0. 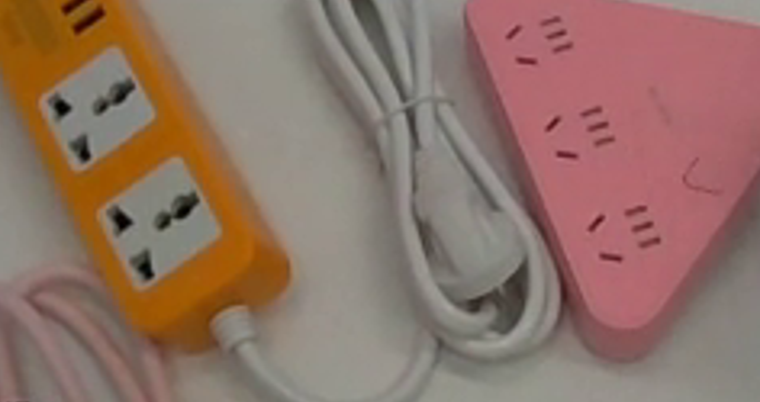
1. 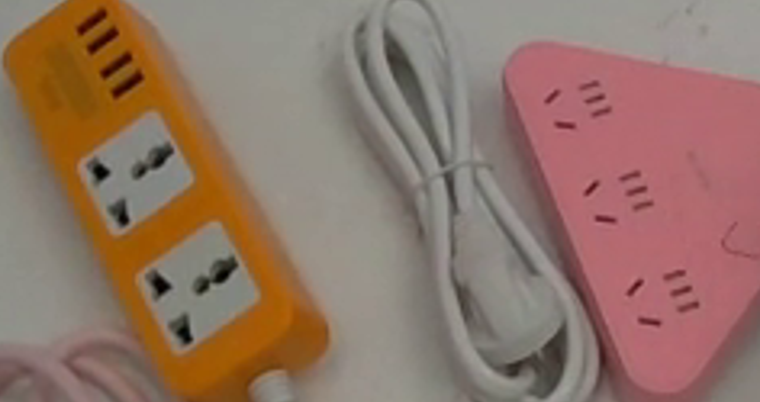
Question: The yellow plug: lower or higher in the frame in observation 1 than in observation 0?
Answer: lower

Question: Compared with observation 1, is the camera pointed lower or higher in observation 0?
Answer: lower

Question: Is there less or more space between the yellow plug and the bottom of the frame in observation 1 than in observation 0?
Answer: less

